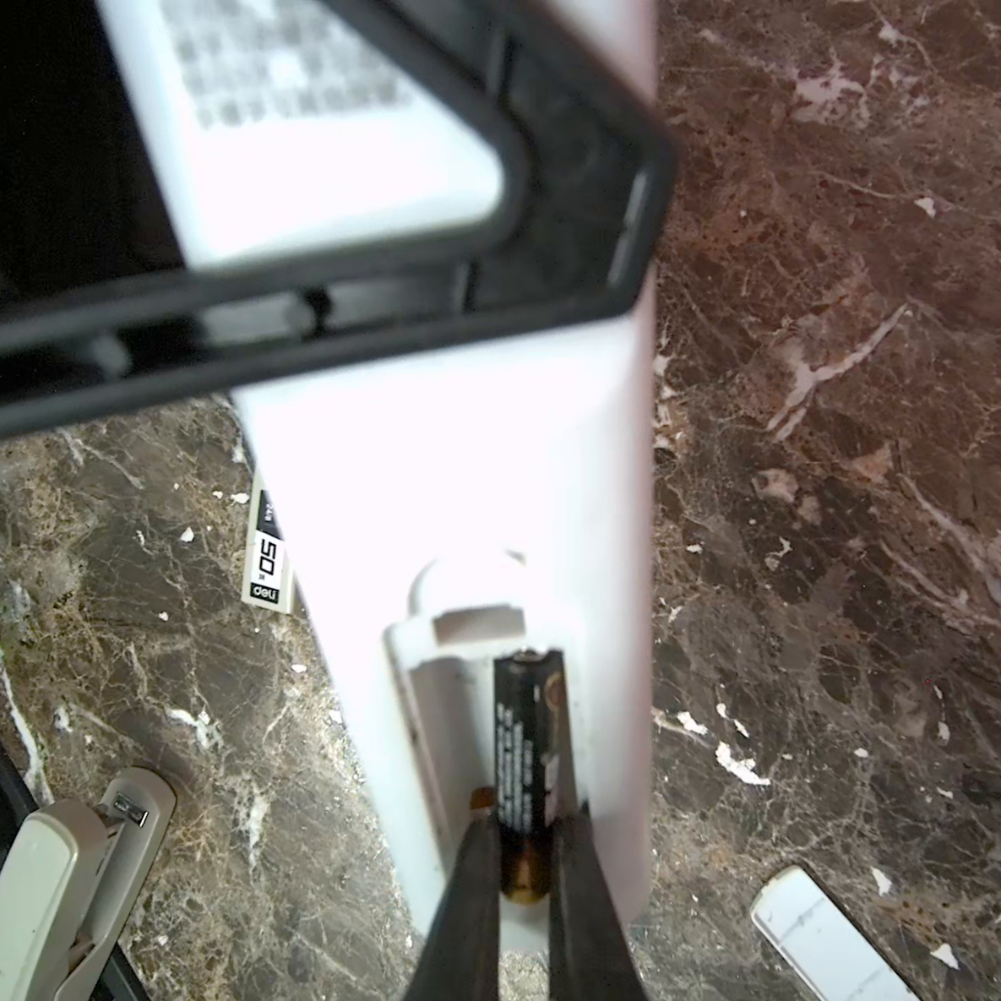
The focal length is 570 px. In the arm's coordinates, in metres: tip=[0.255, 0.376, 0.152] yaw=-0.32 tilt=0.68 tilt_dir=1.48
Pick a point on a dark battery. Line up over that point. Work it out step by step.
Dark battery: pixel (529, 677)
Going straight down, the gripper lands at: (577, 728)
Offset right in the picture ≈ 0.006 m, ignoring height (the point only appears left of the landing spot because of the viewpoint)
Offset up in the picture ≈ 0.027 m
Picture right, in the arm's axes = (cos(yaw), sin(yaw)) = (cos(-0.32), sin(-0.32)) = (0.949, -0.315)
Picture up, in the arm's axes = (-sin(yaw), cos(yaw)) = (0.315, 0.949)
Move = offset right · picture right + offset up · picture up = 0.006 · (0.949, -0.315) + 0.027 · (0.315, 0.949) = (0.014, 0.024) m
New position = tip + move = (0.255, 0.376) + (0.014, 0.024) = (0.269, 0.400) m
Distance to move = √(0.014² + 0.024²) = 0.028 m
Lined up already (within 0.02 m)? 0.028 ≥ 0.02, so no
